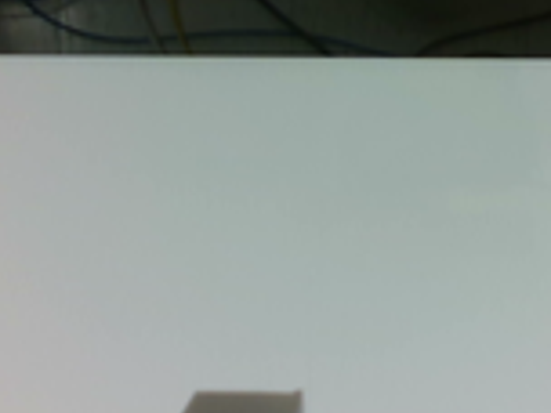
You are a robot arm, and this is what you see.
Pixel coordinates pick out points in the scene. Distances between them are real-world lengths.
Straight-line distance, the spot at (509,179) to the spot at (444,393): 4 in.
Of the spot at (164,150) and the spot at (476,5), the camera is farther from the spot at (476,5).
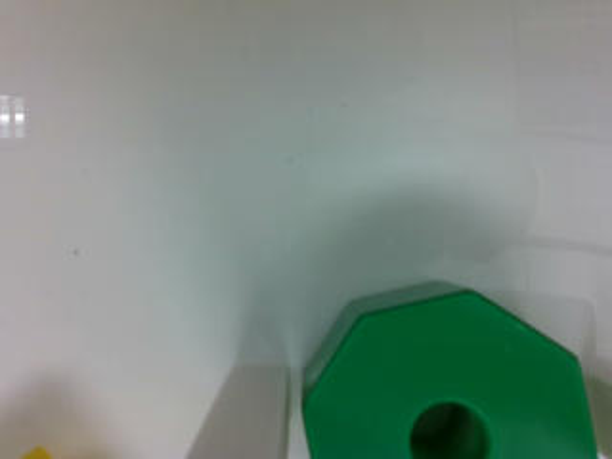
Straight-line distance, the spot at (471,322) to the spot at (578,75): 3 in.
Of the spot at (54,241) and the spot at (465,364), the camera is farther from the spot at (54,241).
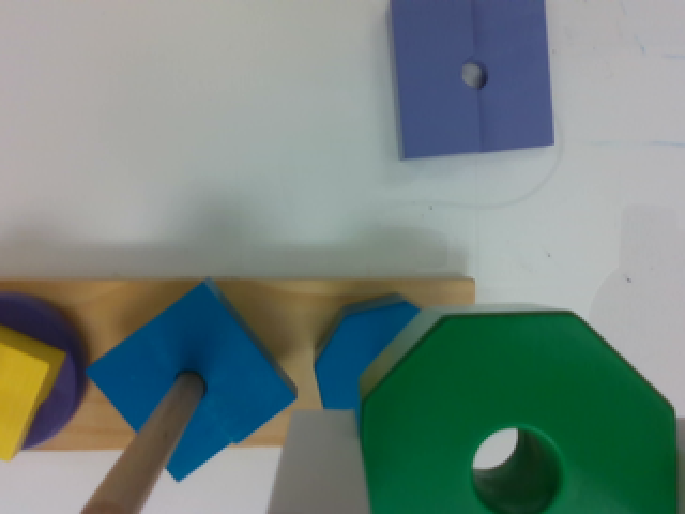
Straight-line distance, the spot at (367,142) to the spot at (564,210): 4 in.
Of the spot at (174,230) and the spot at (97,367), the camera is farther from the spot at (174,230).
